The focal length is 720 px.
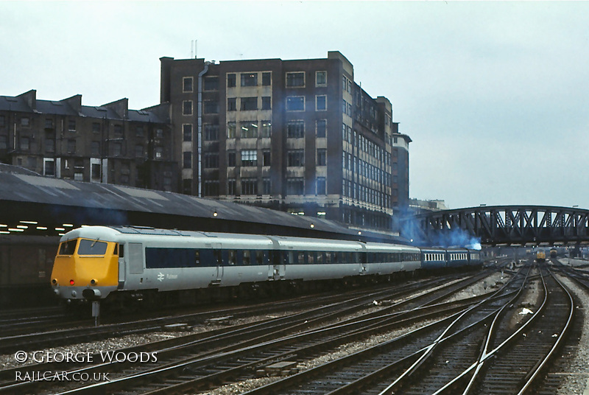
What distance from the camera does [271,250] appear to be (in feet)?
112

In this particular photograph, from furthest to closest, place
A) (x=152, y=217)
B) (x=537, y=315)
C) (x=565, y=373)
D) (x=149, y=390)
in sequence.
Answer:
1. (x=152, y=217)
2. (x=537, y=315)
3. (x=565, y=373)
4. (x=149, y=390)

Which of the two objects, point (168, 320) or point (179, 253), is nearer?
point (168, 320)

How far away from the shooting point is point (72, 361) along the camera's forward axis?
568 inches

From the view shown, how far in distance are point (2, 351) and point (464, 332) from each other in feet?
41.0

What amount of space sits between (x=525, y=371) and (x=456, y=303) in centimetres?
1775

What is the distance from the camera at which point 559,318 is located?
26125 mm

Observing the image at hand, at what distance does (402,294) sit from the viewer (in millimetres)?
39781

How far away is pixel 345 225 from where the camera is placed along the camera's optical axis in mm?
78500

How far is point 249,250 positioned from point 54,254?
865 cm

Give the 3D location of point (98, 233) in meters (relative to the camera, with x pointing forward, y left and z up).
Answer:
(23.73, 6.47, -1.18)

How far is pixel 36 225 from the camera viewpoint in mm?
30562

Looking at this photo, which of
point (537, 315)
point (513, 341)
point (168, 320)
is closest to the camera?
point (513, 341)

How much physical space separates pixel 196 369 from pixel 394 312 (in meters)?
15.7

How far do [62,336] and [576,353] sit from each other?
1279 cm

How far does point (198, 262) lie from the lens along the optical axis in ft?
91.7

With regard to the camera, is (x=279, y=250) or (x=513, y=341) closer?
(x=513, y=341)

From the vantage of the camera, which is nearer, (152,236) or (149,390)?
(149,390)

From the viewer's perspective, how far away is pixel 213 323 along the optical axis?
2277 cm

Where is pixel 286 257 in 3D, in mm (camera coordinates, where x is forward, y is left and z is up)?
(35812, 384, -2984)

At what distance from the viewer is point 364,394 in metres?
12.0

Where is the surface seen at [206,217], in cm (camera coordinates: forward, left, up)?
(3634, 444, -102)

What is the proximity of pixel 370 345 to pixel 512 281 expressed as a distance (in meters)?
45.1
